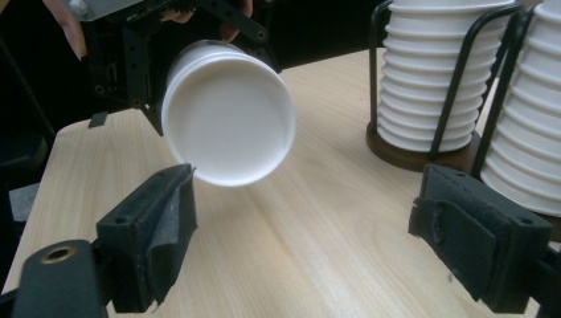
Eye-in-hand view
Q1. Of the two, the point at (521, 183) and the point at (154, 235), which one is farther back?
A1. The point at (521, 183).

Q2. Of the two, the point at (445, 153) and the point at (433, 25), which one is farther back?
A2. The point at (445, 153).

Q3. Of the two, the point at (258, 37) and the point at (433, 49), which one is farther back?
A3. The point at (433, 49).

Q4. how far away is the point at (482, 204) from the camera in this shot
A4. 6.5 cm.

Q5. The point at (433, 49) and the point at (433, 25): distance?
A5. 1.6 cm.

